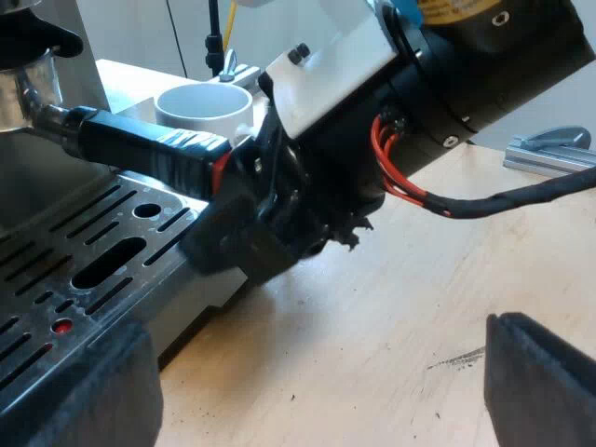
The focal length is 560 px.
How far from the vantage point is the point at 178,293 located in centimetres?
34.3

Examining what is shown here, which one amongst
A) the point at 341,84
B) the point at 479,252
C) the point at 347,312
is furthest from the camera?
the point at 479,252

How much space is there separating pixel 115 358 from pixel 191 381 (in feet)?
0.86

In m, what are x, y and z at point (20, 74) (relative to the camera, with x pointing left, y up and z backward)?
(0.138, 0.079, -0.276)

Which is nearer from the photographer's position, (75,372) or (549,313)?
(75,372)

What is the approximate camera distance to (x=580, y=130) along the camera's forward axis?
1.926ft

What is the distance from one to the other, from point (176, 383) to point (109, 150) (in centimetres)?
15.2

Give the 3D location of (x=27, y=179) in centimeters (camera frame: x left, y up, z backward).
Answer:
(18.6, 3.9, -38.1)

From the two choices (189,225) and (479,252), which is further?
(479,252)

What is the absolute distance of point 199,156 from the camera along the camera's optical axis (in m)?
0.25

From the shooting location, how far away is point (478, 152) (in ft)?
2.00

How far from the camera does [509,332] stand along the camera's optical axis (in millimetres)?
106

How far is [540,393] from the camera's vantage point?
96 millimetres

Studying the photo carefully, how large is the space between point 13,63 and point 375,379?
26.5 centimetres

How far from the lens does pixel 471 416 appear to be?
1.093 feet

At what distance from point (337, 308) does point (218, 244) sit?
16.6 centimetres

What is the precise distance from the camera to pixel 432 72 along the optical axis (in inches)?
8.35
